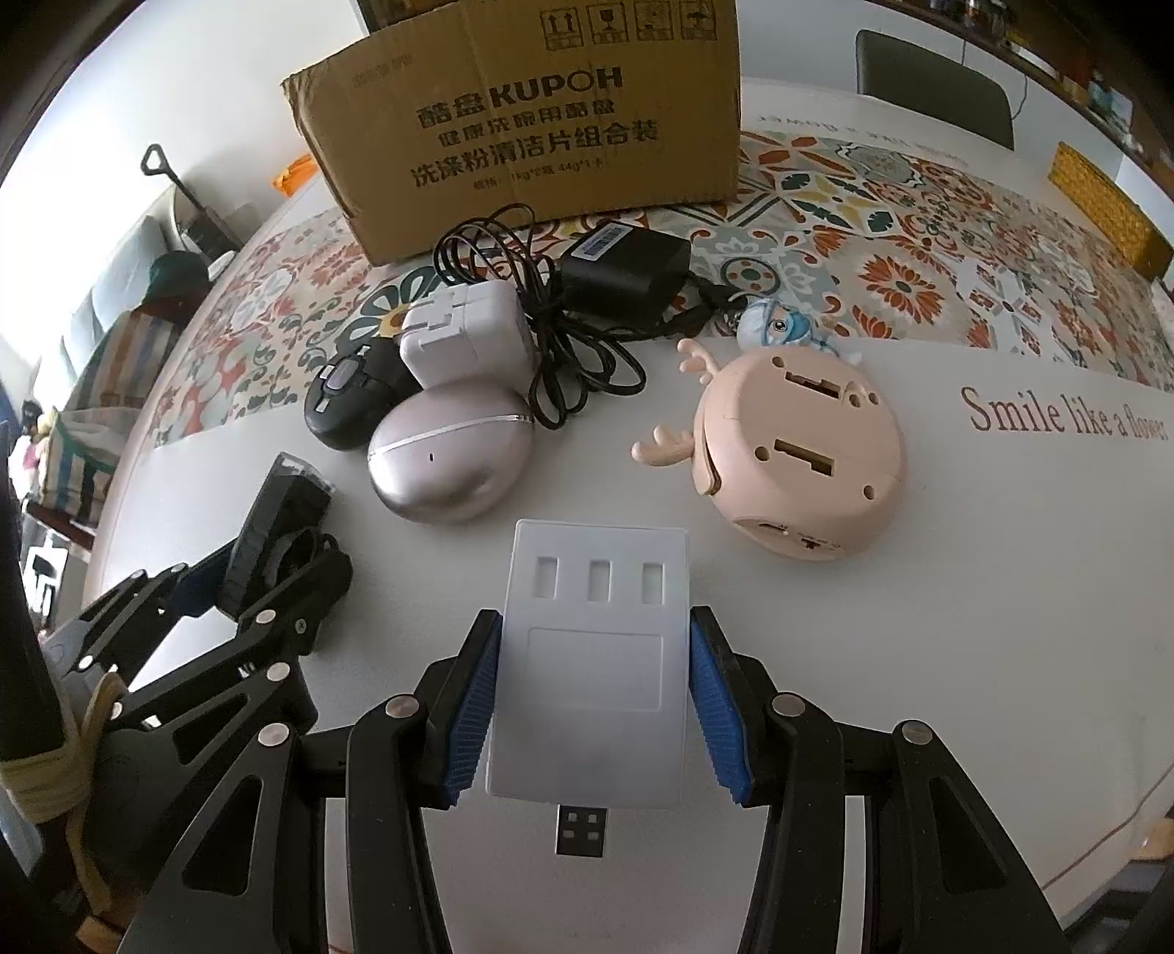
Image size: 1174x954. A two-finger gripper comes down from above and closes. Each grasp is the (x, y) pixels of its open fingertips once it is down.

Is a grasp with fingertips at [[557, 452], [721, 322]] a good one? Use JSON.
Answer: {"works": false, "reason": "slips"}

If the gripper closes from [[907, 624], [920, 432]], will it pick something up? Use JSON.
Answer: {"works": false, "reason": "misses"}

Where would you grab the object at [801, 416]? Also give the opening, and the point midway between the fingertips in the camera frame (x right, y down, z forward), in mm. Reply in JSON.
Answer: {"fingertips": [[624, 471], [881, 569]], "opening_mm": 90, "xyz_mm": [50, 4, 133]}

